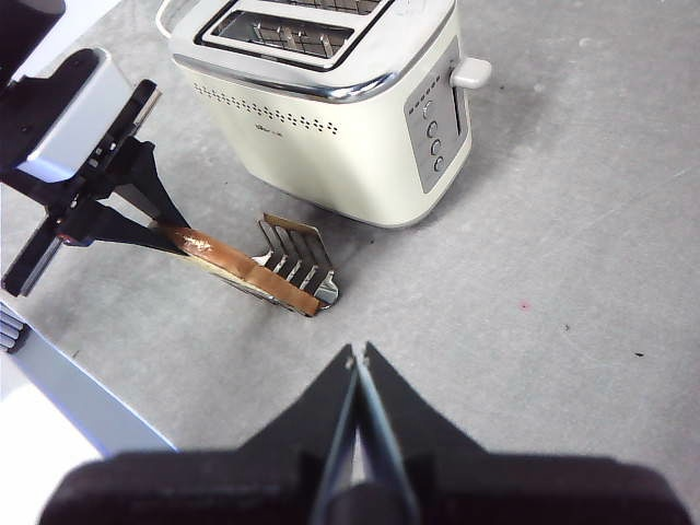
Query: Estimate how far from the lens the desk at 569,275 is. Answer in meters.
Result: roughly 0.415 meters
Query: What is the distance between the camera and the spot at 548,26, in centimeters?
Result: roughly 58.0 centimeters
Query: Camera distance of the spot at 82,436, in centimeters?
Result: roughly 45.9 centimeters
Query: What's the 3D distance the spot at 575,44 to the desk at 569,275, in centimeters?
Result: roughly 29.7 centimeters
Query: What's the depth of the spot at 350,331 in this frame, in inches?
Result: roughly 17.3 inches
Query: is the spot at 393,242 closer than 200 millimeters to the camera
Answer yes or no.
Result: no
